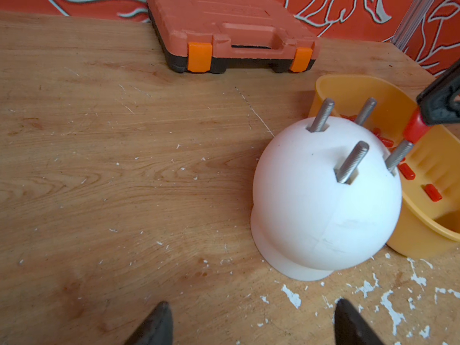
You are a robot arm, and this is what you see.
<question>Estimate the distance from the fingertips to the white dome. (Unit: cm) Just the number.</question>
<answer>8.6</answer>
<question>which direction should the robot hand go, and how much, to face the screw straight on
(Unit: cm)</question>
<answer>9.7 to the right, then 1.8 up</answer>
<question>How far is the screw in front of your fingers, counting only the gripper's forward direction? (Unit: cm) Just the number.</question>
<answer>9.2</answer>
